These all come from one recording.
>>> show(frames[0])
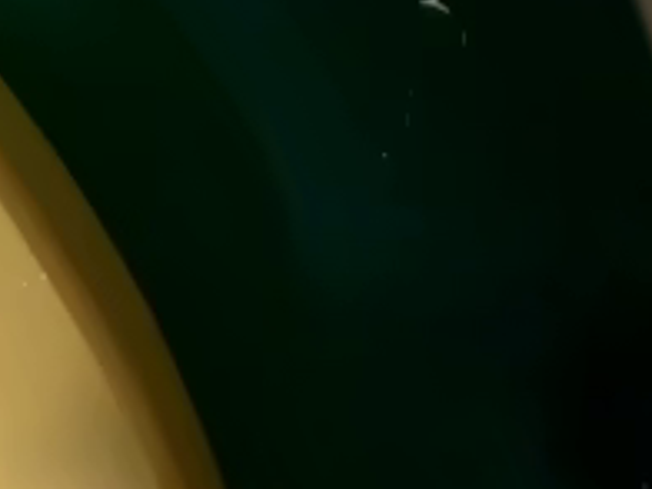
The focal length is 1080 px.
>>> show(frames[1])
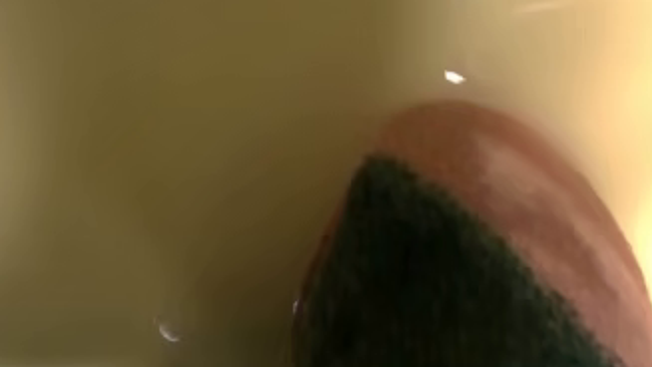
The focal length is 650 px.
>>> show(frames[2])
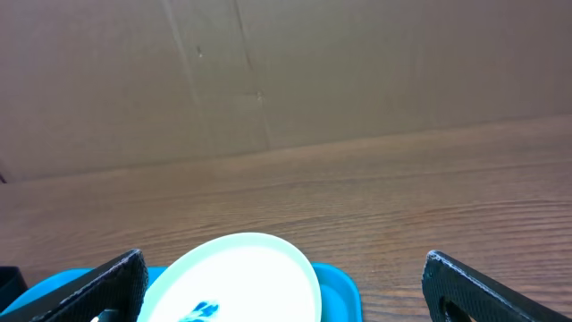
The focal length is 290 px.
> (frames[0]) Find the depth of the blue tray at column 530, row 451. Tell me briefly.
Looks like 3 inches.
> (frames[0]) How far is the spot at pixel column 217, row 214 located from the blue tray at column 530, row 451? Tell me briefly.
Around 1 inch.
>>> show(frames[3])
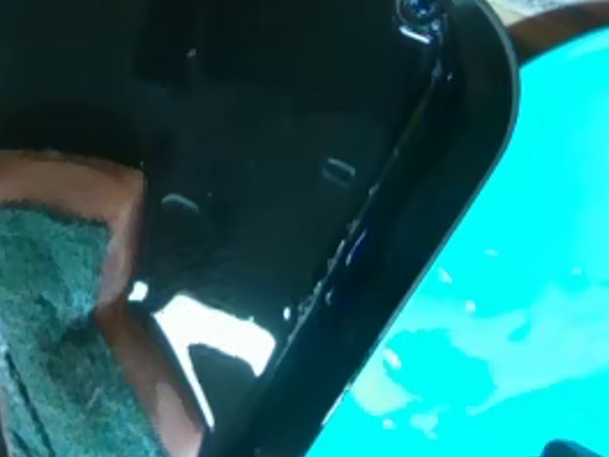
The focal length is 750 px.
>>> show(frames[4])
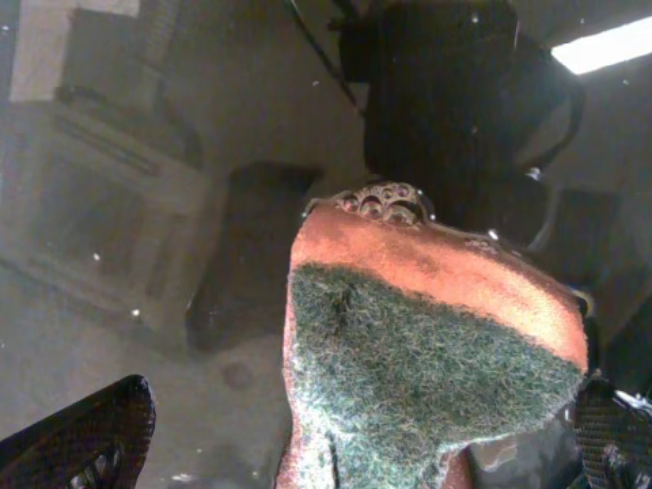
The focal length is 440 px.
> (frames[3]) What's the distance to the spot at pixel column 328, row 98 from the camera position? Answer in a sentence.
I'd estimate 7 inches.
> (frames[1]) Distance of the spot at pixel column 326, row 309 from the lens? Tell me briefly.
About 3 inches.
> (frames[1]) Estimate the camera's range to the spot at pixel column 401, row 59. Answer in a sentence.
That's 3 inches.
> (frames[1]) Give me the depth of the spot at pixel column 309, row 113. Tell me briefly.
Maybe 3 inches.
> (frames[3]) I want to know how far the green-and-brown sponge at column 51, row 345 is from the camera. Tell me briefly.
Approximately 7 inches.
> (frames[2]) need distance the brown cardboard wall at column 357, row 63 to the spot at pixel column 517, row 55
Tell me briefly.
Estimated: 11 inches.
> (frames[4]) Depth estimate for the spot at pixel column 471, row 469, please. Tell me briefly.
4 inches, roughly.
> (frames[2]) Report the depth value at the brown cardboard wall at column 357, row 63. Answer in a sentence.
I'd say 22 inches.
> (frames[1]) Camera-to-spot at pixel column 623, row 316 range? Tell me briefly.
Close to 3 inches.
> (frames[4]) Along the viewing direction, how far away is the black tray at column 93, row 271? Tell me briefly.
About 4 inches.
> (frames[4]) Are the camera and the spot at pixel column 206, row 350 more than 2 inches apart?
yes
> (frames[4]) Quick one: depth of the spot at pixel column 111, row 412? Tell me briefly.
About 3 inches from the camera.
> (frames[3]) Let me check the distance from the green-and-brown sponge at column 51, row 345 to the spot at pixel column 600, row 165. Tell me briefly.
5 inches
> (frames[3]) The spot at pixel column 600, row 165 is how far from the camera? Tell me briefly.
Around 7 inches.
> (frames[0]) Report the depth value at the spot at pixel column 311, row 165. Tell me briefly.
Somewhere near 3 inches.
